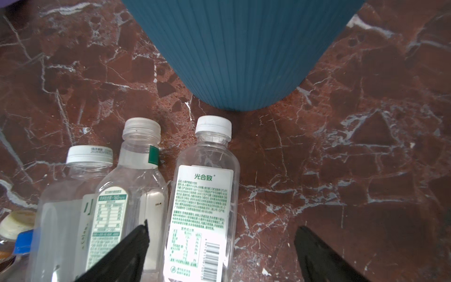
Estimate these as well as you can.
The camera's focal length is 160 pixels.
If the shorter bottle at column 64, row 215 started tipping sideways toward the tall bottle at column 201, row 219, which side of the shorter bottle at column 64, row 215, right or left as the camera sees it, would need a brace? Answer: right
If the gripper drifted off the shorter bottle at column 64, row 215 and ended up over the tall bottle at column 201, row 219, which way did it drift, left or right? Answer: right
